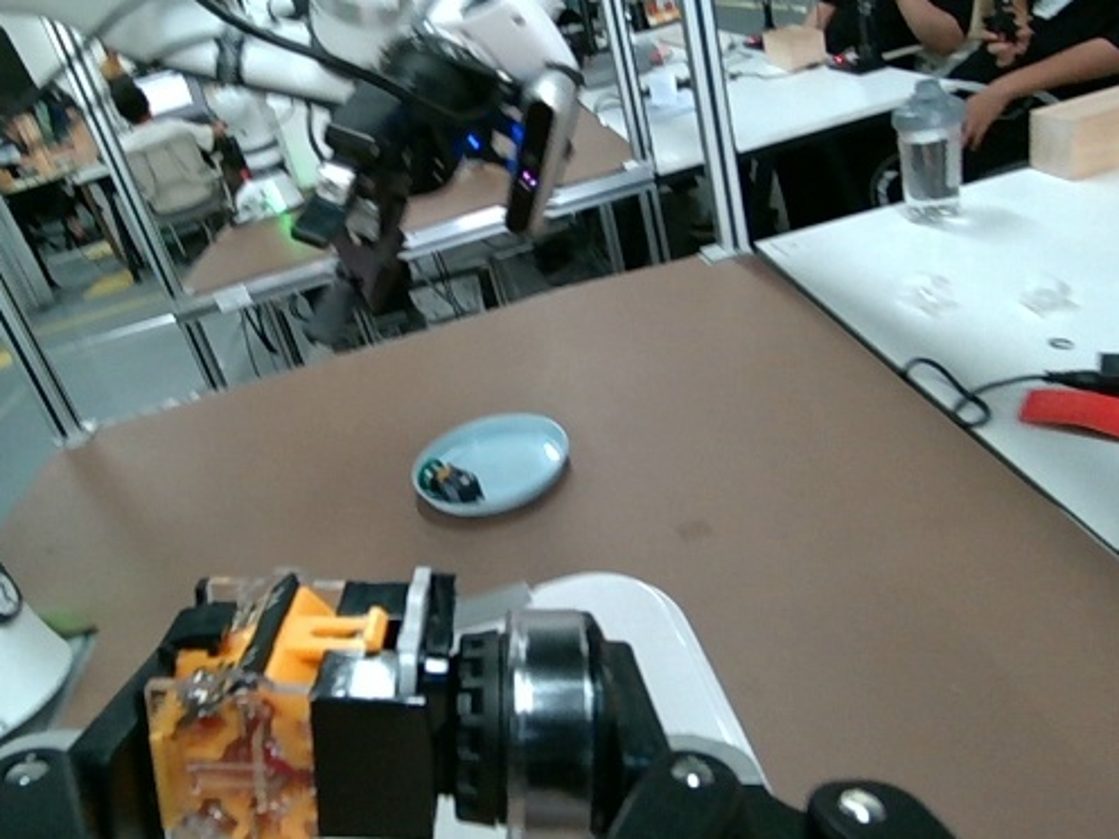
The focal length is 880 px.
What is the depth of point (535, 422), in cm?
104.3
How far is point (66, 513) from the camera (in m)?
1.222
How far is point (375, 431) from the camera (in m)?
1.181
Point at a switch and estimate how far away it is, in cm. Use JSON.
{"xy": [323, 722], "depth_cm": 12.1}
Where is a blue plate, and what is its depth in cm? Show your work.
Position in the image: (492, 463)
Endpoints: (412, 486), (570, 446)
Span in the image = √((570 - 412)² + (486 - 446)²) = 163 px
Actual span ≈ 18.4 cm
Depth = focal length · actual span / span in the image = 880 · 18.4 / 163 = 99.3 cm
